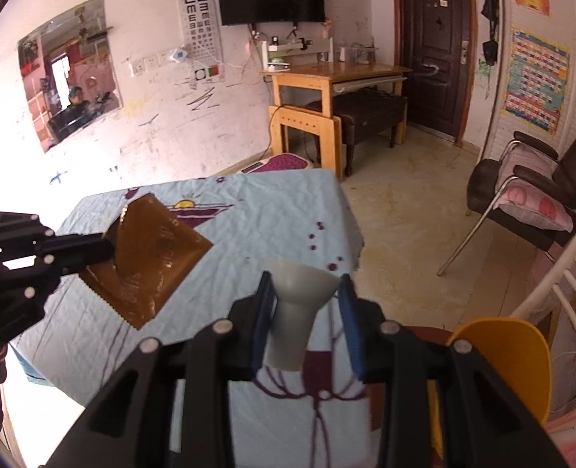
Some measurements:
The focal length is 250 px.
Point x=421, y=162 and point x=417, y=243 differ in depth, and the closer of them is point x=417, y=243.
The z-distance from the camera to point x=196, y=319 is 0.7 ft.
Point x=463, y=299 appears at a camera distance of 3.0 ft.
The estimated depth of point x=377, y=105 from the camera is 5.0 ft.
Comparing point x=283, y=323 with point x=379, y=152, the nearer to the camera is point x=283, y=323.
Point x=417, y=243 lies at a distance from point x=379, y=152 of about 3.4 ft.
